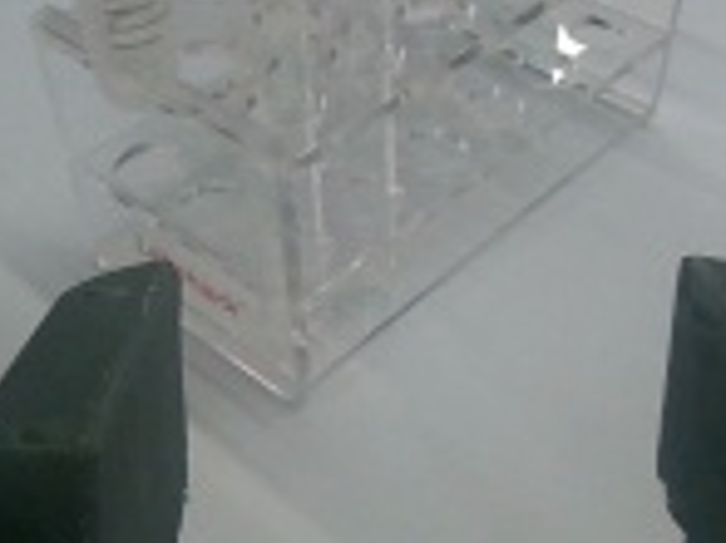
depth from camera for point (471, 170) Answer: 0.272 meters
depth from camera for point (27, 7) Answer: 0.389 meters
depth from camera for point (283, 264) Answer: 0.223 meters
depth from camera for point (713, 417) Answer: 0.096 meters
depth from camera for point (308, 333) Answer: 0.240 meters
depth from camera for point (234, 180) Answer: 0.217 meters
